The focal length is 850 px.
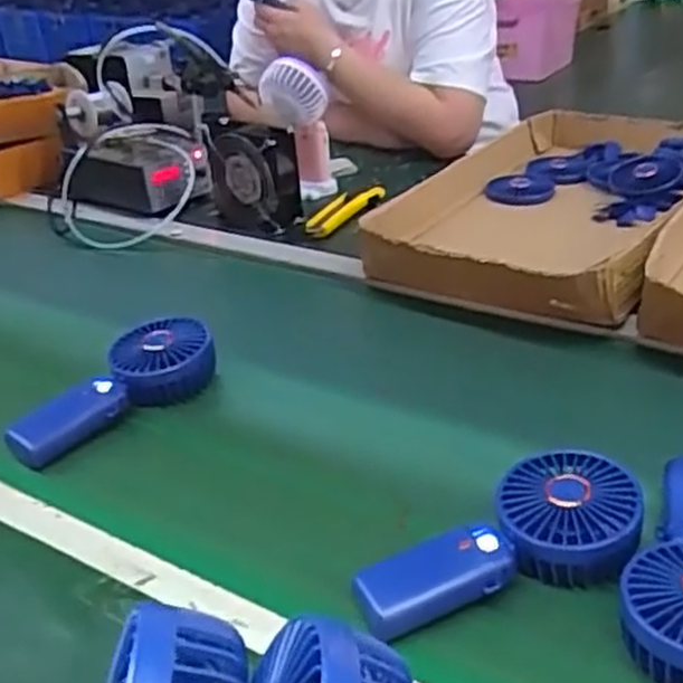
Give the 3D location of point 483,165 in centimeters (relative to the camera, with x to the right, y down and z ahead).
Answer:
(18.2, -22.5, 107.5)

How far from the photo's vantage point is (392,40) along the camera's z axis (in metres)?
1.226

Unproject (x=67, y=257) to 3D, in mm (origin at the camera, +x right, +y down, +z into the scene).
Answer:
(-332, -102, 1048)

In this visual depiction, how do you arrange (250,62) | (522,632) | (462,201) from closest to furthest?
1. (522,632)
2. (462,201)
3. (250,62)

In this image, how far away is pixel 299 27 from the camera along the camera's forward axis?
1238 mm

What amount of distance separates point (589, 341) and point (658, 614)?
0.359m

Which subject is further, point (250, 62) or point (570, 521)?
point (250, 62)

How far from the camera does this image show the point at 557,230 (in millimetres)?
987

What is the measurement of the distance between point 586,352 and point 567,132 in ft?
1.758

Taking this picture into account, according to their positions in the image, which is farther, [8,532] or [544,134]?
[544,134]

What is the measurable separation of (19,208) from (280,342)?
500 mm

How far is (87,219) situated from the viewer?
110.8 centimetres

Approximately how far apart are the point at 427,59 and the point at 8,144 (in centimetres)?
60.0

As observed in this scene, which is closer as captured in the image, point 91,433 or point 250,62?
point 91,433

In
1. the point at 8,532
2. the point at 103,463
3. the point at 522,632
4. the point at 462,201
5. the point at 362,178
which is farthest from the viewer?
the point at 362,178

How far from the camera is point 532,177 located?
107.8cm

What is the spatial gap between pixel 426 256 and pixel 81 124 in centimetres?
59.3

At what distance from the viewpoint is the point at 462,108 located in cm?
117.0

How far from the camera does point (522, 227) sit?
39.47 inches

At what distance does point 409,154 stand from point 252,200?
0.964 feet

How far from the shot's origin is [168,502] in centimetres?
62.0

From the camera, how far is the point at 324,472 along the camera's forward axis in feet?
2.069

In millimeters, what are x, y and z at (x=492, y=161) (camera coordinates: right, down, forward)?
(198, -236, 1100)
